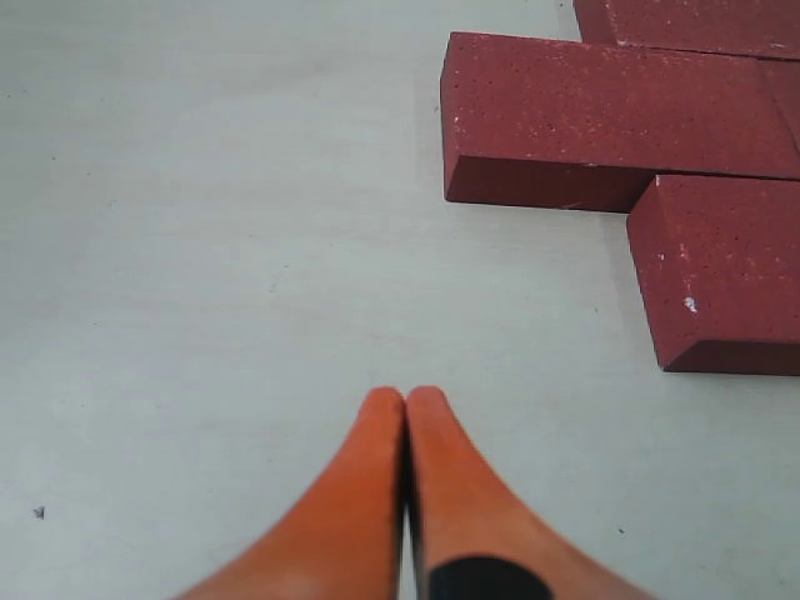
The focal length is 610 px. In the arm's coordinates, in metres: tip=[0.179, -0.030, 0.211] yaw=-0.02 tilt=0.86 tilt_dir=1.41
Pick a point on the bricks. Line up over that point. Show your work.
Bricks: pixel (600, 113)
Where the gripper would land: (332, 537)
Gap right in the picture ≈ 0.167 m
Gap up in the picture ≈ 0.267 m
Picture right, in the arm's axes = (cos(yaw), sin(yaw)) = (cos(-0.02), sin(-0.02)) = (1.000, -0.020)
Picture up, in the arm's axes = (-sin(yaw), cos(yaw)) = (0.020, 1.000)
Move = gap right * picture right + gap up * picture up = 0.167 * (1.000, -0.020) + 0.267 * (0.020, 1.000) = (0.172, 0.264) m
New position = tip + move = (0.179, -0.030) + (0.172, 0.264) = (0.351, 0.234) m
Length of the move = sqrt(0.172^2 + 0.264^2) = 0.315 m
Lined up to begin with (within 0.02 m)? 0.315 >= 0.02, so no
